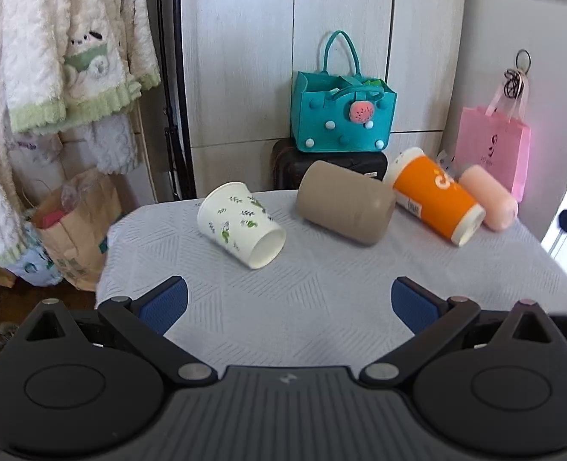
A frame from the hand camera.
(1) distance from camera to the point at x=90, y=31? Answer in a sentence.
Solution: The point at x=90, y=31 sits about 0.448 meters away.
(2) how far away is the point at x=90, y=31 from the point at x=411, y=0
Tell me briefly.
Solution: About 1.002 meters.
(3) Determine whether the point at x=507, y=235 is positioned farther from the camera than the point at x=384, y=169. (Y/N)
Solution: N
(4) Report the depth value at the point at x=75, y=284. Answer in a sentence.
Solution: It's 0.883 meters away.
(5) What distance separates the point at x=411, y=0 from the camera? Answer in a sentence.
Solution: I'd say 0.825 meters.
